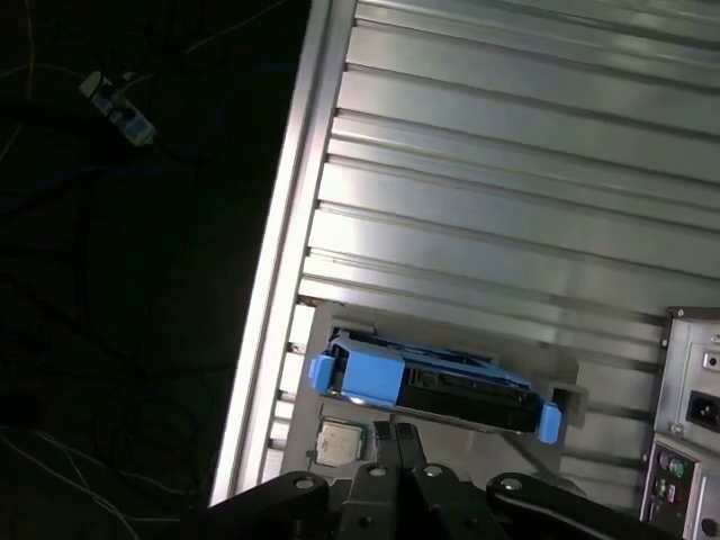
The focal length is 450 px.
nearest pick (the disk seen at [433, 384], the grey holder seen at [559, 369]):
the disk
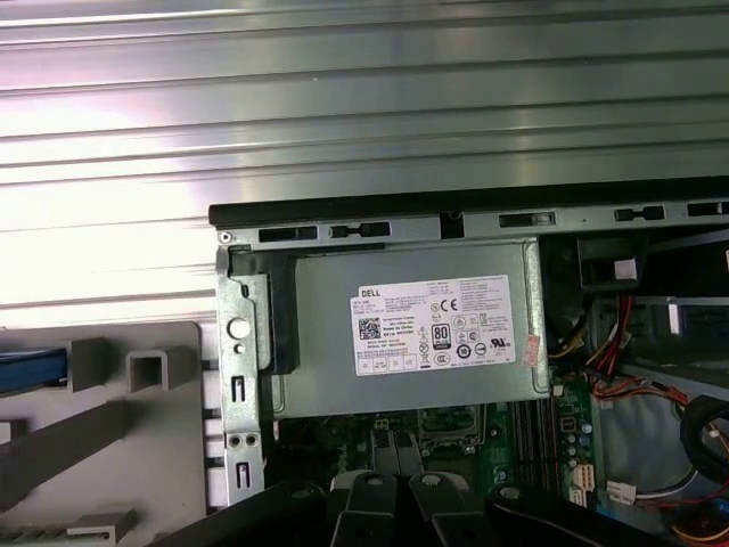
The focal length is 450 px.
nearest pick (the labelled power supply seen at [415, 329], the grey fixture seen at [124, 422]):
the labelled power supply
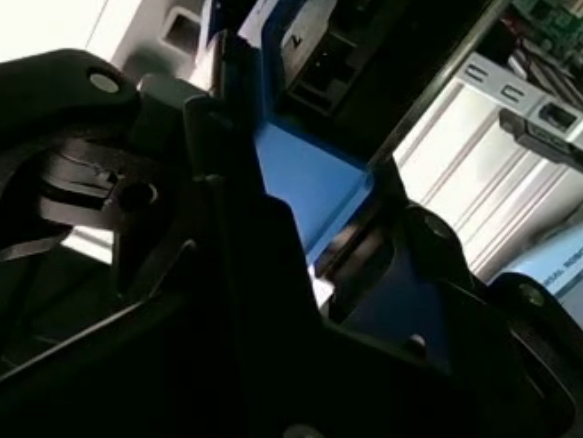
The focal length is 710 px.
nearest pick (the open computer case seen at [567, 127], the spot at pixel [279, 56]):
the spot at pixel [279, 56]
